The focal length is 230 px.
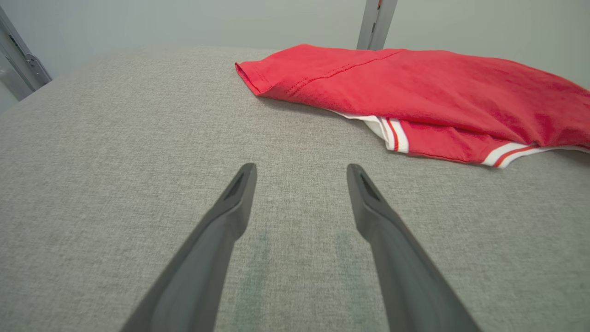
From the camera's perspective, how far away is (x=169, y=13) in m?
0.56

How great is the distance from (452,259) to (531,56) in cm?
85.6

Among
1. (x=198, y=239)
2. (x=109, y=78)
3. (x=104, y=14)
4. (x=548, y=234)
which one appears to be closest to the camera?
(x=198, y=239)

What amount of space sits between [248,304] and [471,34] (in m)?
0.81

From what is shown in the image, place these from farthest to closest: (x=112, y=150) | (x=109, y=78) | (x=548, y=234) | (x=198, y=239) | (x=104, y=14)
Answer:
(x=104, y=14), (x=109, y=78), (x=112, y=150), (x=548, y=234), (x=198, y=239)

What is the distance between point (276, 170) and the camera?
170mm

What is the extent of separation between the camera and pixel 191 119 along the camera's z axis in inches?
8.12

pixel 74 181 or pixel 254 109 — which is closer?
pixel 74 181

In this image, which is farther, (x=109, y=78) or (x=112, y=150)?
(x=109, y=78)

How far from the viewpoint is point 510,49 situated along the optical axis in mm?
620

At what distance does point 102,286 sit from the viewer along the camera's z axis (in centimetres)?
11.2

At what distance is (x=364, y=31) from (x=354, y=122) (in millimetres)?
509

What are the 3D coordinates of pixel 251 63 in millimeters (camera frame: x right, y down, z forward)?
(-56, -113, 270)

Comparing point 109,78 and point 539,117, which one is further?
point 109,78

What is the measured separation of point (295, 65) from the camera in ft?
0.84

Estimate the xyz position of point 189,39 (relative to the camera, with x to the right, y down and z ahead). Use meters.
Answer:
(-0.302, -0.323, 0.607)

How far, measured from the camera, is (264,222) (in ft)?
0.47

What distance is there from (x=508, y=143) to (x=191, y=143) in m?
0.28

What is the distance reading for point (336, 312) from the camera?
0.372 feet

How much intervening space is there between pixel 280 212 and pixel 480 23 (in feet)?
2.51

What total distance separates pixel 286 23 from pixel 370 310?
640 millimetres

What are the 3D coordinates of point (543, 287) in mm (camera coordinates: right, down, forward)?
(145, 78, 123)

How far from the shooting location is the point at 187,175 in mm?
162
